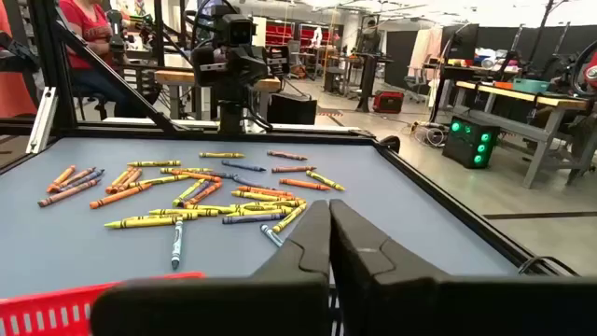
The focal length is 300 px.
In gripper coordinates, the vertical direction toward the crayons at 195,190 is down.
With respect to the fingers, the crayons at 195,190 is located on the left.
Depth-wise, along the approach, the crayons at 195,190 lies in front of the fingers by 0.332 m.
